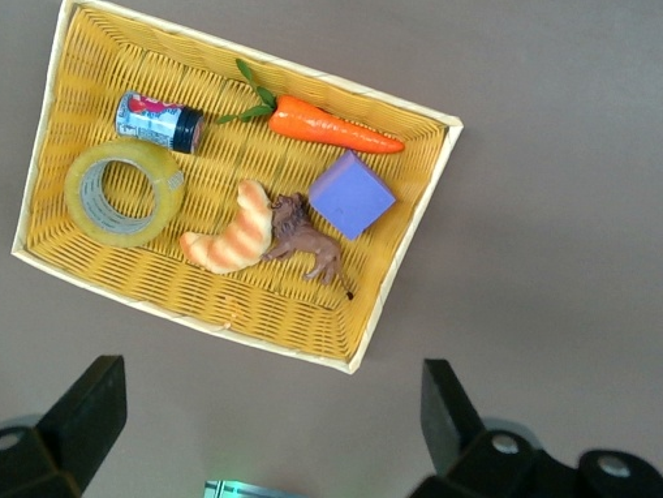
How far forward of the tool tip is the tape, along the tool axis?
The tape is 14.7 in ahead.
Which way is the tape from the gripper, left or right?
My answer: left.
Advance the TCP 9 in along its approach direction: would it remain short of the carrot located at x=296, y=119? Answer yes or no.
yes
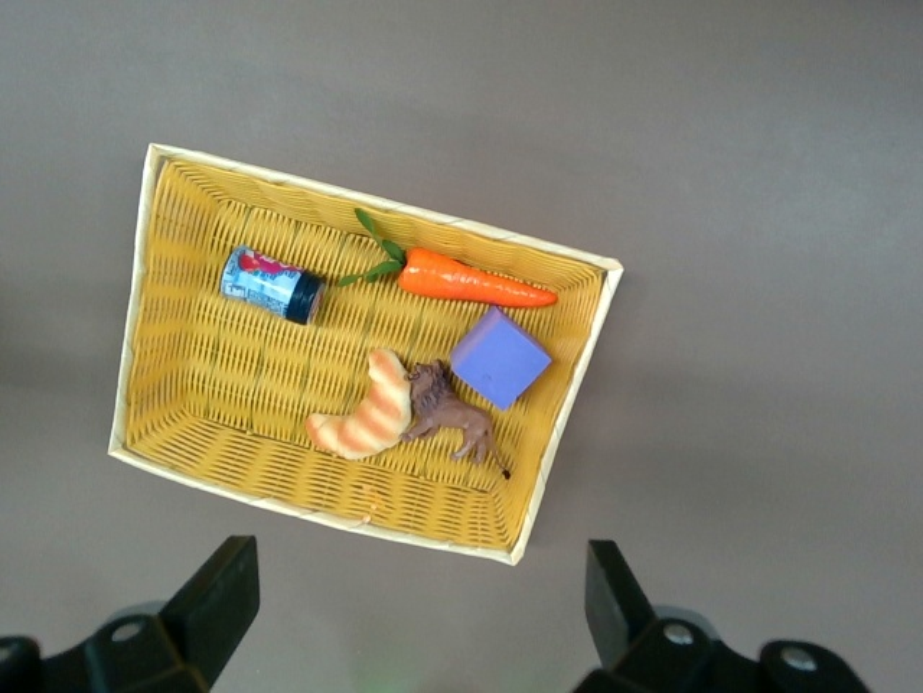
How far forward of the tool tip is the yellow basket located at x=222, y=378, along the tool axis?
The yellow basket is 15.1 in ahead.
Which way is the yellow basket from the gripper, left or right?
My answer: left.
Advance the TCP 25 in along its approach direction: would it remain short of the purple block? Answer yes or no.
no
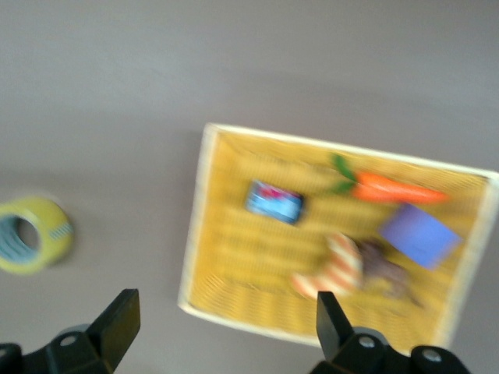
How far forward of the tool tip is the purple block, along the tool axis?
The purple block is 9.4 in ahead.
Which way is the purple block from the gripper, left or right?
My answer: right.
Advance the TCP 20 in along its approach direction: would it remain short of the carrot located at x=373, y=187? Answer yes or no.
no
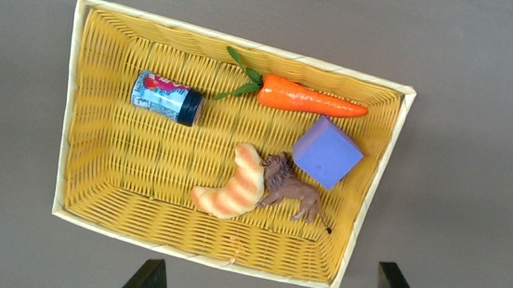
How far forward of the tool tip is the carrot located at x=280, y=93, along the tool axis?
The carrot located at x=280, y=93 is 11.5 in ahead.
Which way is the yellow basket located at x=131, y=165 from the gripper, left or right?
My answer: left.
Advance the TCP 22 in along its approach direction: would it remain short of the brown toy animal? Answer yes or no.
no
